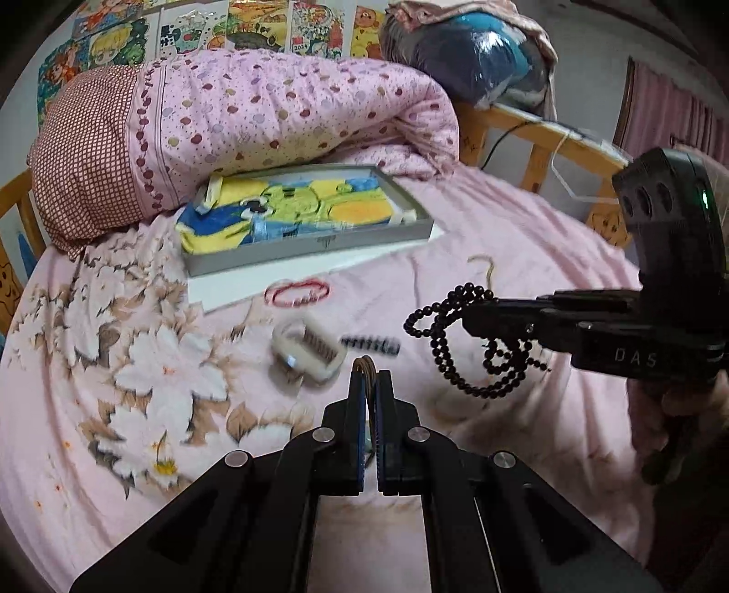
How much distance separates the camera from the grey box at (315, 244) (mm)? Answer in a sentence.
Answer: The estimated depth of the grey box at (315, 244) from the camera is 338mm.
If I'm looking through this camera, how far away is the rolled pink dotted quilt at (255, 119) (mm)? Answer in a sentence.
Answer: From where the picture was taken, the rolled pink dotted quilt at (255, 119) is about 355mm away.
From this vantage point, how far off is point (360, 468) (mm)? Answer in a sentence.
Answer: In this image, the depth of point (360, 468) is roughly 69mm.
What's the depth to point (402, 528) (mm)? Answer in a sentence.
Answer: The camera sees point (402, 528) at a depth of 143mm.
